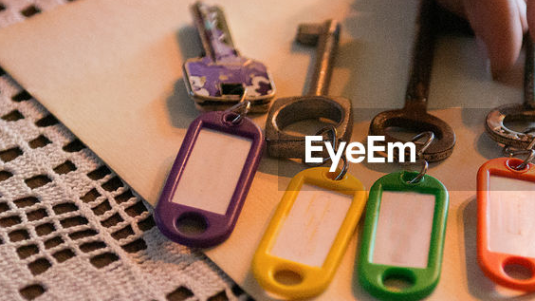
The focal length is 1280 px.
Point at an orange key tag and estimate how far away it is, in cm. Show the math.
Pixel: (516, 225)
Edges: (507, 157), (525, 291)
Span in pixels = √((525 − 507)² + (291 − 157)²) = 135 px
Real span ≈ 4.1 cm
Depth = focal length × real span ÷ span in pixels = 1280 × 4.1 ÷ 135 = 38.9 cm
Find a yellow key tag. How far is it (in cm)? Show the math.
Pixel: (308, 234)
Edges: (274, 292), (343, 175)
Span in pixels = √((343 − 274)² + (292 − 175)²) = 136 px
Real span ≈ 4.1 cm
Depth = focal length × real span ÷ span in pixels = 1280 × 4.1 ÷ 136 = 38.6 cm
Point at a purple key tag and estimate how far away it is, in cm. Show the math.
Pixel: (209, 178)
Edges: (181, 243), (239, 111)
Span in pixels = √((239 − 181)² + (243 − 111)²) = 144 px
Real span ≈ 4.5 cm
Depth = focal length × real span ÷ span in pixels = 1280 × 4.5 ÷ 144 = 40.0 cm
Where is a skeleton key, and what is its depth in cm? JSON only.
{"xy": [421, 87], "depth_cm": 43.6}
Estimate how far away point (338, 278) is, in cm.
37.5
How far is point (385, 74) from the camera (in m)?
0.456
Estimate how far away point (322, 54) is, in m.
0.450
